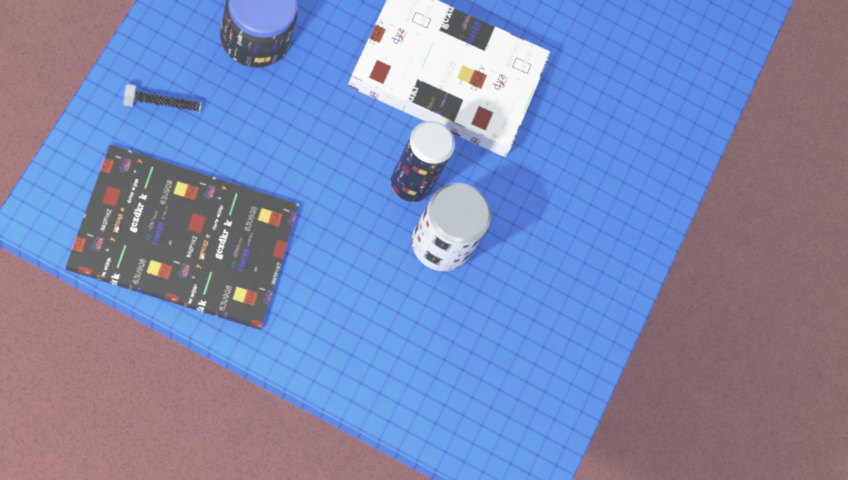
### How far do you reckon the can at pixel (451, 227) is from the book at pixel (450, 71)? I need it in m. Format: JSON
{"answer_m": 0.25}

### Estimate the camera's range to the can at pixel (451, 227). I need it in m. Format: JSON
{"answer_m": 2.04}

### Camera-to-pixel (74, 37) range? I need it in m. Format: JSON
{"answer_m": 2.87}

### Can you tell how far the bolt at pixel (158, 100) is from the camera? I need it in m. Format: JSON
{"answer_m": 2.12}

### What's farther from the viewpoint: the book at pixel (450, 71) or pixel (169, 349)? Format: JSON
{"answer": "pixel (169, 349)"}

